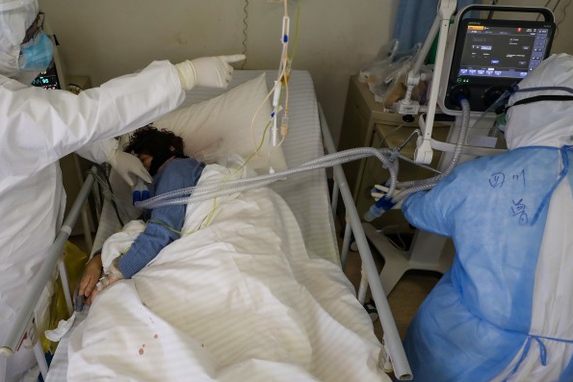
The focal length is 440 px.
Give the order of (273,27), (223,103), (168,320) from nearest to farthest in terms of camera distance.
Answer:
1. (168,320)
2. (223,103)
3. (273,27)

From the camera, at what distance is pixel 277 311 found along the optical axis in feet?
3.84

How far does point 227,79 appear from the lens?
141cm

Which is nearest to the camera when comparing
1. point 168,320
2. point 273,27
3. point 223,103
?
point 168,320

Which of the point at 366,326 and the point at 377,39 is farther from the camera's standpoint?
the point at 377,39

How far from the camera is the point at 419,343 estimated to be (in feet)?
5.16

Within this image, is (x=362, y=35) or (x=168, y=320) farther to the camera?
(x=362, y=35)

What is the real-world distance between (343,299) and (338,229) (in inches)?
54.7

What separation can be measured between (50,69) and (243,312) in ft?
4.80

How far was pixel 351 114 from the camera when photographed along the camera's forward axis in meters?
2.60

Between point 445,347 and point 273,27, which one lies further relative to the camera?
point 273,27

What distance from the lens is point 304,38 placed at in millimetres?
2517

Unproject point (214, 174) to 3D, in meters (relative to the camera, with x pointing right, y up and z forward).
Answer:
(-0.26, 0.06, 1.54)

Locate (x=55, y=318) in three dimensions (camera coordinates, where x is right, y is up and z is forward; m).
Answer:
(-0.83, -0.46, 1.48)

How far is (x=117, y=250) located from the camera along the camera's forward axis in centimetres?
139

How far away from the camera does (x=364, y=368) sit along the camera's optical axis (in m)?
1.15

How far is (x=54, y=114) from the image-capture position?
108 centimetres

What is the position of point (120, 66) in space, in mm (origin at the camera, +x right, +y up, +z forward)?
(-960, 718, 2434)

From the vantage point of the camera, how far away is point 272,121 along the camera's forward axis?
131 centimetres

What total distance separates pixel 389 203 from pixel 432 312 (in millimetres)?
378

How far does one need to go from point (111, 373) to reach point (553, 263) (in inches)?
44.7

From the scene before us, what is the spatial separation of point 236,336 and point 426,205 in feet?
2.37

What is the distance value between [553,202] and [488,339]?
0.41 metres
